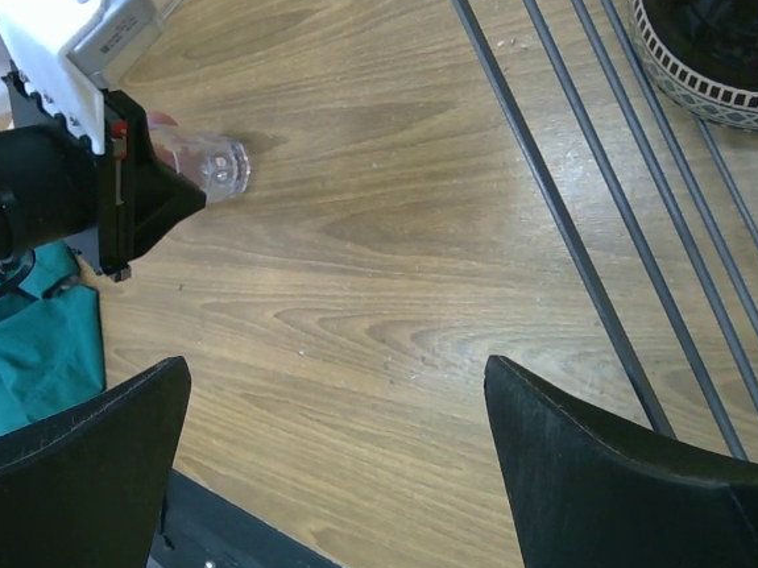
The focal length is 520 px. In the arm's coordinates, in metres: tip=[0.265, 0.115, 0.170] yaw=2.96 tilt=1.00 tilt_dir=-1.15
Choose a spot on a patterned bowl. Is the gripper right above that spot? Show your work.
Patterned bowl: at (708, 54)
Going straight down, the gripper lands at: (541, 313)
Gap right in the picture: about 0.074 m
Gap up in the picture: about 0.093 m
Picture right, in the arm's axes = (cos(yaw), sin(yaw)) = (cos(2.96), sin(2.96)) = (-0.984, 0.181)
Picture up, in the arm's axes = (-sin(yaw), cos(yaw)) = (-0.181, -0.984)
Move = gap right * picture right + gap up * picture up = 0.074 * (-0.984, 0.181) + 0.093 * (-0.181, -0.984) = (-0.090, -0.078) m
New position = tip + move = (0.265, 0.115) + (-0.090, -0.078) = (0.175, 0.037) m
Distance to move = sqrt((-0.090)^2 + (-0.078)^2) = 0.119 m
Lined up (within 0.02 m)? 0.119 >= 0.02, so no
